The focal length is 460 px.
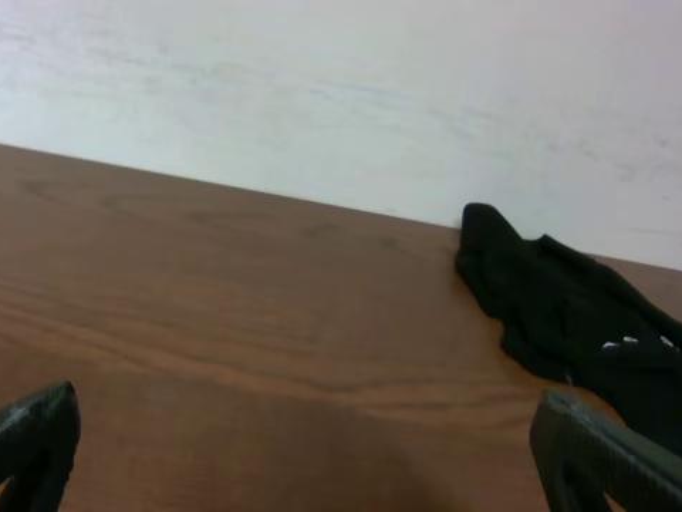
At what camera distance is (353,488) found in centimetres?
27.3

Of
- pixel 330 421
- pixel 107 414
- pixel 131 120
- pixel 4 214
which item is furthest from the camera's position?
pixel 131 120

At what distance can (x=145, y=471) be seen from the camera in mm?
252

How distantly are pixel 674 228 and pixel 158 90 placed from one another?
2.277ft

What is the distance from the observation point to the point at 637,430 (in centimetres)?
36.6

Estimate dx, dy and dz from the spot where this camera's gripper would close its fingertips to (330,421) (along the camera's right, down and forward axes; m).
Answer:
(0.000, 0.077, 0.218)

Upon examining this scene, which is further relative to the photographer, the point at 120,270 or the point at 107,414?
the point at 120,270

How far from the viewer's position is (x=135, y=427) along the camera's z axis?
10.80 inches

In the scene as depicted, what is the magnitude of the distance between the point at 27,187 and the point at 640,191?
2.467ft

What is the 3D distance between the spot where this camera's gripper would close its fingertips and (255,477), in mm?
199

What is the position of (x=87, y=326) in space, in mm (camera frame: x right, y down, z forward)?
(-195, 54, 339)

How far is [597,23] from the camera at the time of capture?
523 mm

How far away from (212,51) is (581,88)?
17.18 inches

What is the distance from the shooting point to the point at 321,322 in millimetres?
403

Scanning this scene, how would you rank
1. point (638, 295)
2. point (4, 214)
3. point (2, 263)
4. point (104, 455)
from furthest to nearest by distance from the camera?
1. point (638, 295)
2. point (4, 214)
3. point (2, 263)
4. point (104, 455)

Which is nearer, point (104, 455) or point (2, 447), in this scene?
point (2, 447)

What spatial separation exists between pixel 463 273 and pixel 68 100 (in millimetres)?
535

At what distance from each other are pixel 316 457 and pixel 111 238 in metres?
0.307

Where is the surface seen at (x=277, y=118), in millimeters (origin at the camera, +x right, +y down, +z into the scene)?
(-80, -172, 575)

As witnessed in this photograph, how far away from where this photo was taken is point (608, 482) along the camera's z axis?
0.076 metres

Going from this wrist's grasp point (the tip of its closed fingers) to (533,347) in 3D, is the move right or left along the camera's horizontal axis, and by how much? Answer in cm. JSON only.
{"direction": "right", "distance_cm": 17.8}

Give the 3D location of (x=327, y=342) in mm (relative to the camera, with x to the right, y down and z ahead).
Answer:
(-12, 71, 382)

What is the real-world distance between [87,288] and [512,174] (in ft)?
1.668

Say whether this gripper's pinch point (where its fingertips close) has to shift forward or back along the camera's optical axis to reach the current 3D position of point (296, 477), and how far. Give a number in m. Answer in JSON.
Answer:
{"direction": "forward", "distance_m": 0.176}

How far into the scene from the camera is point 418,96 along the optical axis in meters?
0.560

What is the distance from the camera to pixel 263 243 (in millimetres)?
503

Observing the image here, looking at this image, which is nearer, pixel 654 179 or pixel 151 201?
pixel 151 201
